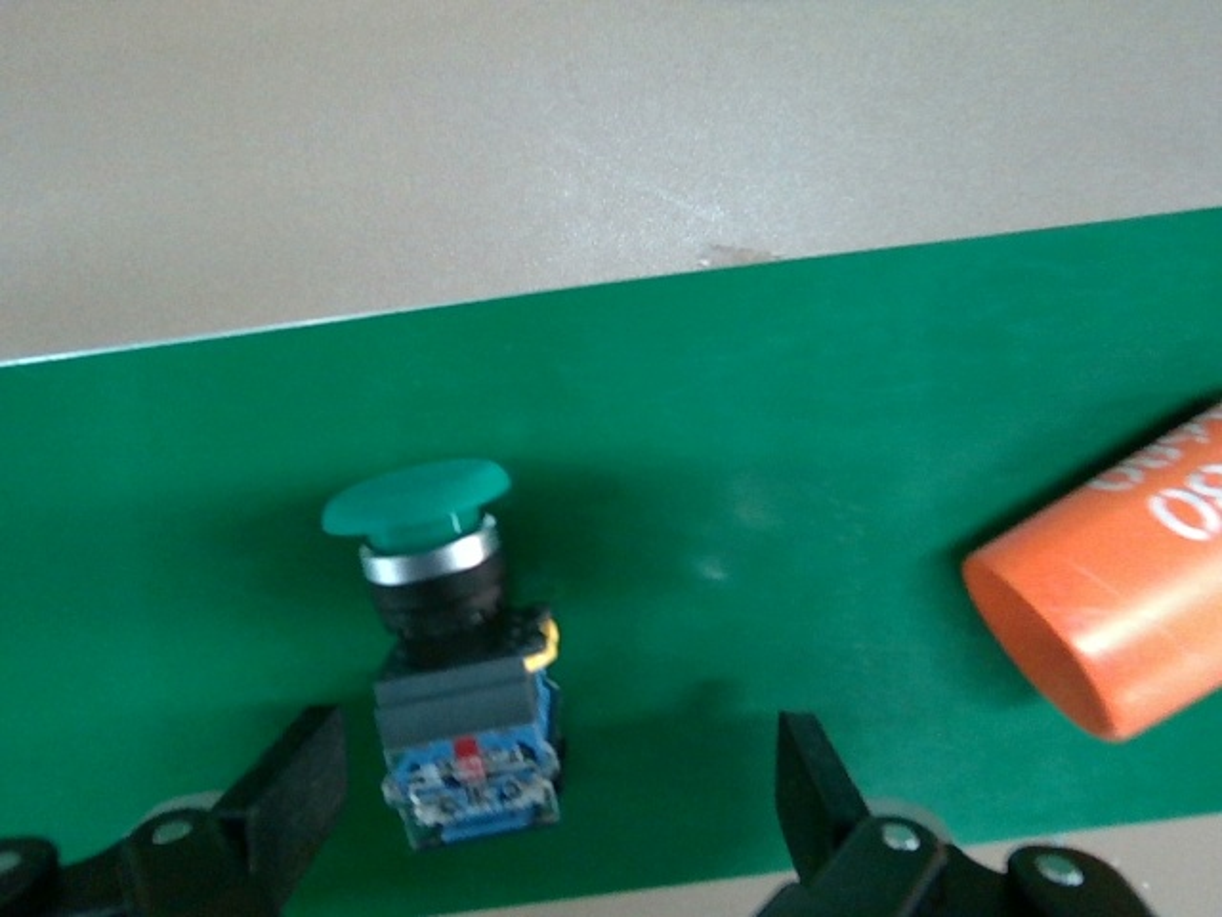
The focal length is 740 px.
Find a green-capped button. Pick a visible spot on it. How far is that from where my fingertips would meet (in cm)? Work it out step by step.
Where the fingertips would meet: pixel (567, 730), depth ≈ 16.4 cm
Green-capped button: pixel (409, 511), depth ≈ 15.3 cm
Forward = object depth − fingertip depth = 15.3 − 16.4 = -1.1 cm
Right of the fingertips ≈ -3.2 cm
Down from the fingertips ≈ -5.0 cm
Straight-line distance = √(forward² + right² + down²) = √((-1.1)² + (-3.2)² + (-5.0)²) = 6.0 cm
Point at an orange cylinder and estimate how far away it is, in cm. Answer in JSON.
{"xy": [1096, 593], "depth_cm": 15.0}
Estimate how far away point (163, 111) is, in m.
0.22
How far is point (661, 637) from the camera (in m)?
0.17
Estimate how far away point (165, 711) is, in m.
0.17
